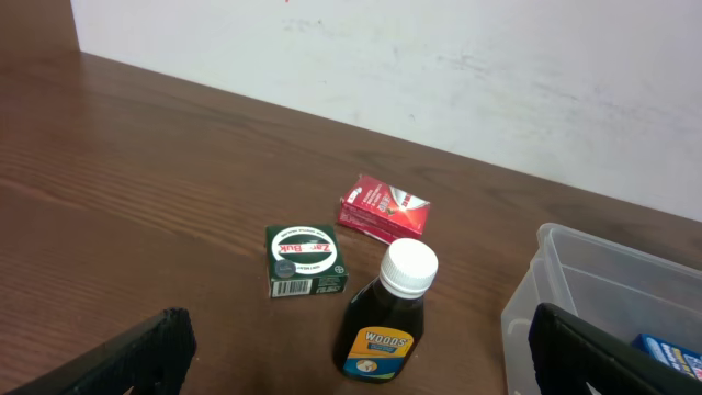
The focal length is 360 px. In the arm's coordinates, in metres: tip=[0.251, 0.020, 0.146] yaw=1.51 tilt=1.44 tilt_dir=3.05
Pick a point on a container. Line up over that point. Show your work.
Container: at (630, 291)
Where the gripper would land: below the image
Offset right in the image ≈ 0.277 m
Offset up in the image ≈ 0.156 m
Image right, in the arm's axes = (cos(yaw), sin(yaw)) = (cos(1.51), sin(1.51)) = (0.061, 0.998)
Image up, in the arm's axes = (-sin(yaw), cos(yaw)) = (-0.998, 0.061)
Move = offset right · image right + offset up · image up = 0.277 · (0.061, 0.998) + 0.156 · (-0.998, 0.061) = (-0.139, 0.286) m
Target = tip + move = (0.251, 0.020) + (-0.139, 0.286) = (0.112, 0.306) m
Distance to move = √((-0.139)² + 0.286²) = 0.318 m
Lined up before moving (within 0.02 m)? 0.318 ≥ 0.02, so no
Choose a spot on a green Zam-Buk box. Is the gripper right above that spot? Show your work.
Green Zam-Buk box: at (305, 261)
Where the gripper would land: below the image
Offset right in the image ≈ -0.008 m
Offset up in the image ≈ 0.156 m
Image right, in the arm's axes = (cos(yaw), sin(yaw)) = (cos(1.51), sin(1.51)) = (0.061, 0.998)
Image up, in the arm's axes = (-sin(yaw), cos(yaw)) = (-0.998, 0.061)
Move = offset right · image right + offset up · image up = -0.008 · (0.061, 0.998) + 0.156 · (-0.998, 0.061) = (-0.156, 0.002) m
Target = tip + move = (0.251, 0.020) + (-0.156, 0.002) = (0.095, 0.022) m
Distance to move = √((-0.156)² + 0.002²) = 0.156 m
Lined up (within 0.02 m)? 0.156 ≥ 0.02, so no
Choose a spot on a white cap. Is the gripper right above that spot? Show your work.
White cap: at (410, 262)
Where the gripper would land: below the image
Offset right in the image ≈ 0.044 m
Offset up in the image ≈ 0.083 m
Image right, in the arm's axes = (cos(yaw), sin(yaw)) = (cos(1.51), sin(1.51)) = (0.061, 0.998)
Image up, in the arm's axes = (-sin(yaw), cos(yaw)) = (-0.998, 0.061)
Move = offset right · image right + offset up · image up = 0.044 · (0.061, 0.998) + 0.083 · (-0.998, 0.061) = (-0.080, 0.049) m
Target = tip + move = (0.251, 0.020) + (-0.080, 0.049) = (0.171, 0.069) m
Distance to move = √((-0.080)² + 0.049²) = 0.094 m
Lined up (within 0.02 m)? 0.094 ≥ 0.02, so no
